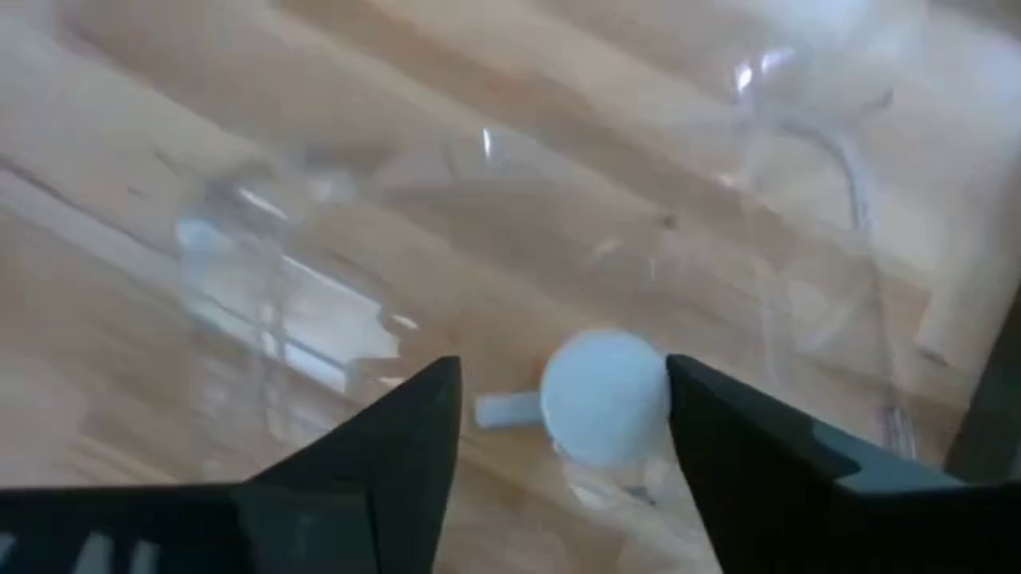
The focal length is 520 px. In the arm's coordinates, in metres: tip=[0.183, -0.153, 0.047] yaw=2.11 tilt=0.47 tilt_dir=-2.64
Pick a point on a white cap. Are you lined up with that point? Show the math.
White cap: pixel (605, 401)
Going straight down, the gripper lands at: (571, 373)
Offset right in the picture: about 0.006 m
Offset up in the picture: about -0.005 m
Picture right, in the arm's axes = (cos(yaw), sin(yaw)) = (cos(2.11), sin(2.11)) = (-0.513, 0.858)
Picture up, in the arm's axes = (-sin(yaw), cos(yaw)) = (-0.858, -0.513)
Move = offset right * picture right + offset up * picture up = 0.006 * (-0.513, 0.858) + (-0.005) * (-0.858, -0.513) = (0.001, 0.008) m
New position = tip + move = (0.183, -0.153) + (0.001, 0.008) = (0.184, -0.145) m
Length of the move = sqrt(0.001^2 + 0.008^2) = 0.008 m
Lined up (within 0.02 m)? 0.008 < 0.02, so yes
